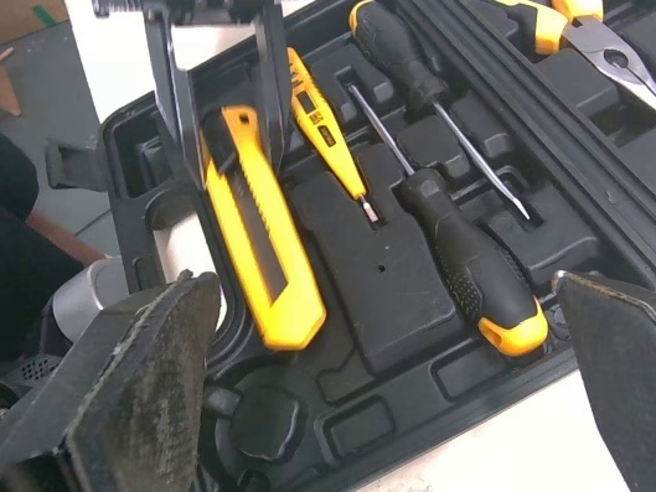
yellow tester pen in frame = Yes
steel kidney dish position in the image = Not in view
